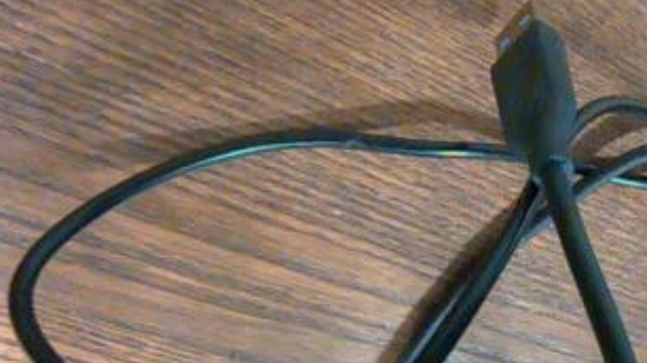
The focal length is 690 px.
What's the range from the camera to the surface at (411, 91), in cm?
About 14.9 cm.

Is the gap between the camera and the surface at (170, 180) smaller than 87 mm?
No.

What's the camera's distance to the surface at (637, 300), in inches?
About 6.4 in.

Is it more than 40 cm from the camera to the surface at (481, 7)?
No.

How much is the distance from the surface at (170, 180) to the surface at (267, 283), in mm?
About 28 mm.

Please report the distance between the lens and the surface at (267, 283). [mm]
About 146 mm.

